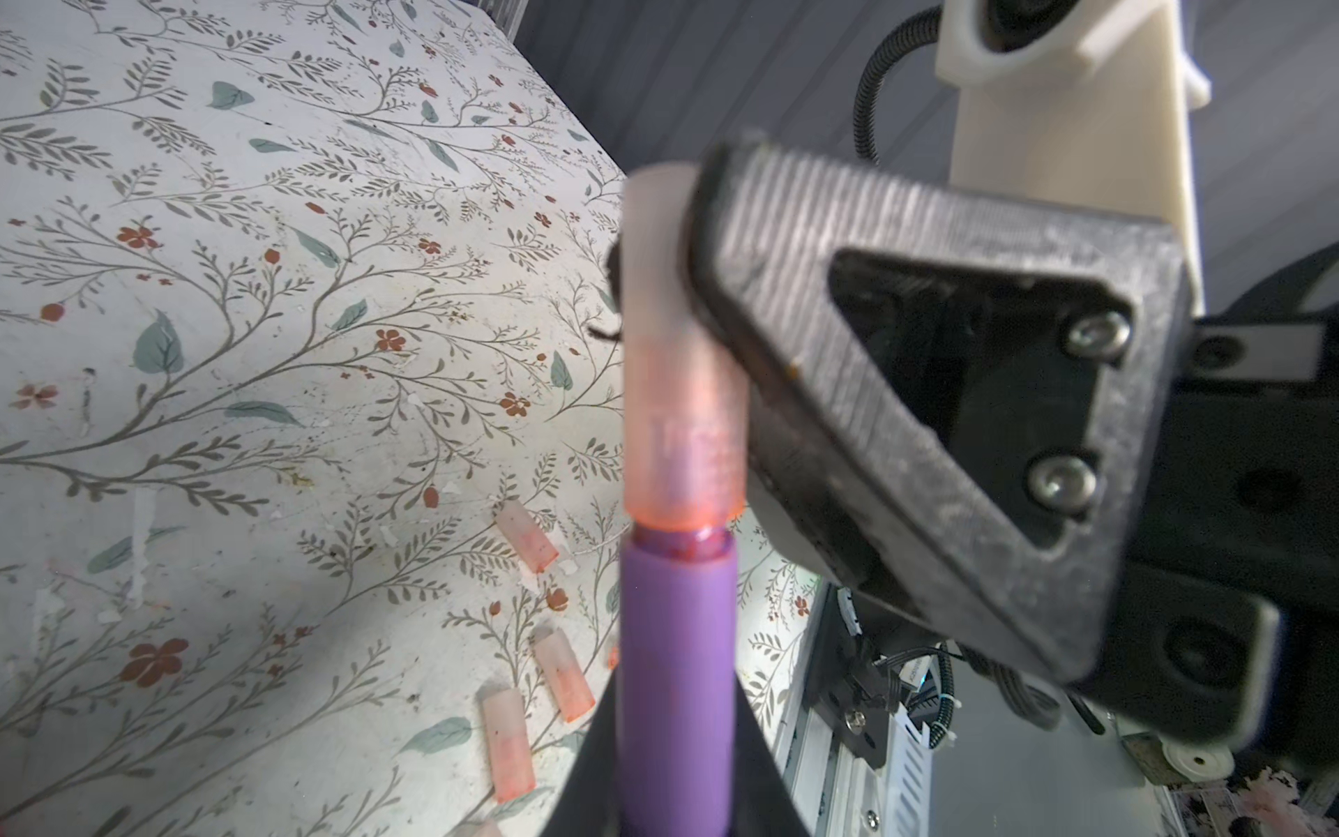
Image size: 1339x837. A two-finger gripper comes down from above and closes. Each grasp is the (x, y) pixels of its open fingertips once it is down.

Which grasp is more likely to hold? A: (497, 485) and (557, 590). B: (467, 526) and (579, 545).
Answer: A

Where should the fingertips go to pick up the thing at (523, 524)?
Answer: [[493, 559], [546, 522]]

